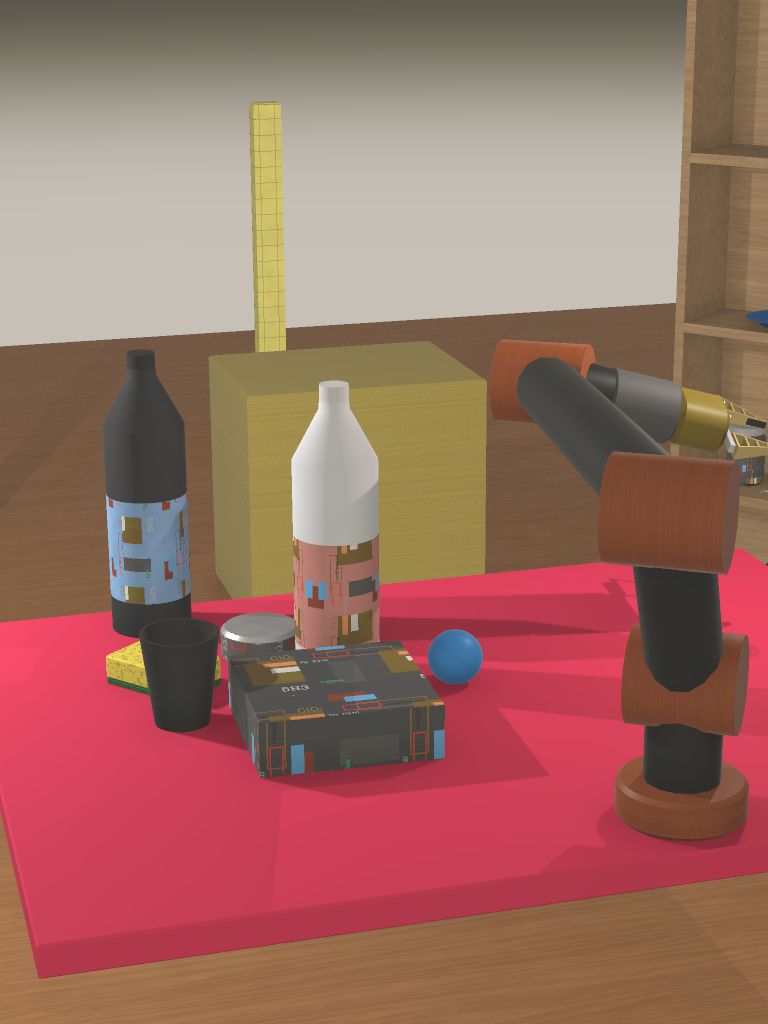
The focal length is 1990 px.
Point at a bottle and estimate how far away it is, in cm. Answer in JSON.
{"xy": [146, 501], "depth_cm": 214.0}
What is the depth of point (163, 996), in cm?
263.8
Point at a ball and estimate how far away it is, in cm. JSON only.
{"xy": [455, 656], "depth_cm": 202.2}
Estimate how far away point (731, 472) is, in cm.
152.7
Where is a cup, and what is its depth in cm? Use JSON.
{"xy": [180, 671], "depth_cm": 191.3}
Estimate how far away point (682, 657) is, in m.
1.646
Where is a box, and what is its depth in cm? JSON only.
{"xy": [335, 708], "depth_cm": 185.2}
